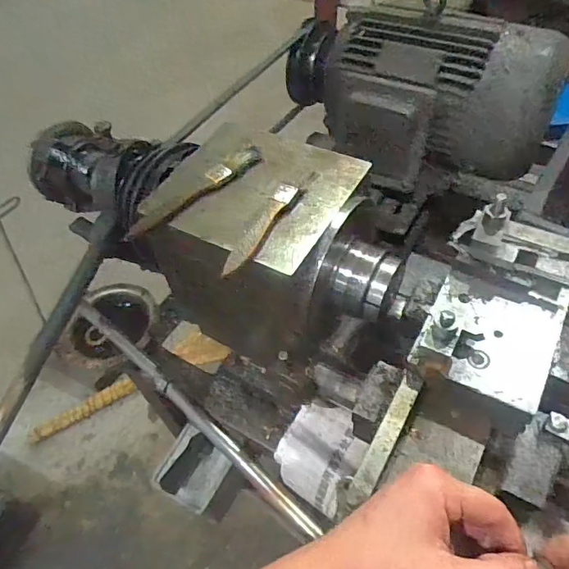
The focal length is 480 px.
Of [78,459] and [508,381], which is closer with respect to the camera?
[508,381]

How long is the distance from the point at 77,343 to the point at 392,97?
0.540 metres

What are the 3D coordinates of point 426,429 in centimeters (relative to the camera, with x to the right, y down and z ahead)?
(13.2, 13.4, 44.5)

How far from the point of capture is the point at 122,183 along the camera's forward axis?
0.535m

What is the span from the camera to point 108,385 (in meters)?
1.491

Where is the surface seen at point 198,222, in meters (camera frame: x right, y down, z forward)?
(-0.078, -0.056, 0.436)

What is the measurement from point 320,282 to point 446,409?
167mm

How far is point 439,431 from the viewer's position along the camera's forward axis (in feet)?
1.442

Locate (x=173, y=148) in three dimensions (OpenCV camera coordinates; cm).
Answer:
(-11.6, -14.1, 50.0)

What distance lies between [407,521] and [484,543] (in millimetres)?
61

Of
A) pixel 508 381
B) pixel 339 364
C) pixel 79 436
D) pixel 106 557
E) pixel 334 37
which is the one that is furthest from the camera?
pixel 79 436

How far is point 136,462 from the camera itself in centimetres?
141.3

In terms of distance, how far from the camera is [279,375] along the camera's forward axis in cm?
53.4

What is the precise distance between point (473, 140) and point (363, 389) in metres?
0.371

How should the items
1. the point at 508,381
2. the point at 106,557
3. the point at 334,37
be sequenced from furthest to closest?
the point at 106,557 → the point at 334,37 → the point at 508,381

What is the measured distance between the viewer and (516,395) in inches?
16.50

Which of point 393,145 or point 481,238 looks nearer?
point 481,238

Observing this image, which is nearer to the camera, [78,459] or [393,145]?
[393,145]

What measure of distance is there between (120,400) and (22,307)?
40.6cm

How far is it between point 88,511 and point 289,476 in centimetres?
99.6

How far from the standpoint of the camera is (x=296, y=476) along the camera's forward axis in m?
0.605

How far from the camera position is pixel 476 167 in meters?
0.661

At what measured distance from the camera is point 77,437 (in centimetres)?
144.6
